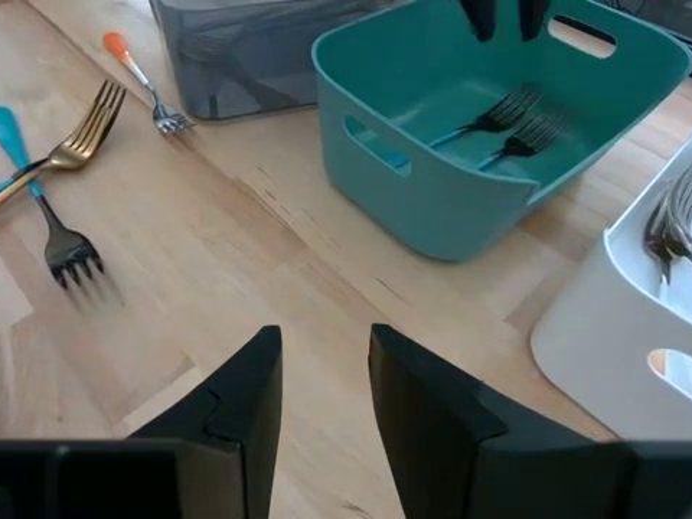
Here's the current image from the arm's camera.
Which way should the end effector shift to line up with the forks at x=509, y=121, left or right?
Right, no doubt.

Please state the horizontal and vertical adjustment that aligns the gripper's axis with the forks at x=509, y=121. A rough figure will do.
The gripper should go 15 cm to the right and 3 cm up.

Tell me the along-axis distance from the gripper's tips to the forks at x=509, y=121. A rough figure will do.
Estimated 26 cm.

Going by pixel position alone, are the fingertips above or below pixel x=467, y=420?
In the picture, the fingertips are above pixel x=467, y=420.

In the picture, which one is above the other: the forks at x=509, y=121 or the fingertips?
The forks at x=509, y=121 appears above the fingertips in the picture.

